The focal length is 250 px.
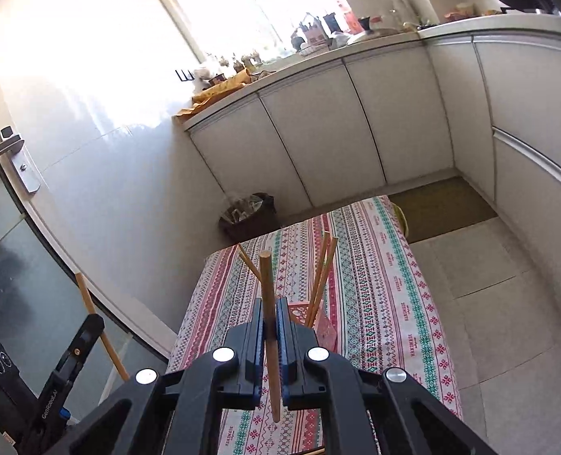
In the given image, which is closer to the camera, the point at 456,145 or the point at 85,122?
the point at 85,122

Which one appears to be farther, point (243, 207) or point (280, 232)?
point (243, 207)

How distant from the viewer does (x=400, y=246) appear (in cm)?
50.3

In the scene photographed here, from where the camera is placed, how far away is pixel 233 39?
4.325ft

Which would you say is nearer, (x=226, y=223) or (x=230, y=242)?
(x=226, y=223)

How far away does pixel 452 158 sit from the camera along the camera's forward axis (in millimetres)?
990

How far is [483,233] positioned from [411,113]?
0.594 meters

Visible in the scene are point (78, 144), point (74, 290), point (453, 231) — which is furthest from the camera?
point (453, 231)

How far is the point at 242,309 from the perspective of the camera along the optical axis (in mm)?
566

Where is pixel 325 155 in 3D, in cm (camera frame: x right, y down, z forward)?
(20.6, -33.2, 109.7)

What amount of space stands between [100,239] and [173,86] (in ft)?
3.100

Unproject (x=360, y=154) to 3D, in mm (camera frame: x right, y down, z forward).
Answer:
(368, -341, 1071)

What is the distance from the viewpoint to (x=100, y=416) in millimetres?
36

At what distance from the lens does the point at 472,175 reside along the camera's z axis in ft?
2.794

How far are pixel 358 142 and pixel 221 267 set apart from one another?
2.613 feet

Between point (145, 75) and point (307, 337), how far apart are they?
1.275 meters

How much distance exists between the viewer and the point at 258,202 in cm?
116.9

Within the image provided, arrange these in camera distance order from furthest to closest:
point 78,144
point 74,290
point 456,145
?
1. point 456,145
2. point 78,144
3. point 74,290

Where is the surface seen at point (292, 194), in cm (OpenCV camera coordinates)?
(5.9, -16.5, 123.3)

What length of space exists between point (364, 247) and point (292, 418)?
397 millimetres

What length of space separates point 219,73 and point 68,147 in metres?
1.210

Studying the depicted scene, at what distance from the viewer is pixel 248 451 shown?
0.900ft

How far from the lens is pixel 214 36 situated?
1310 mm
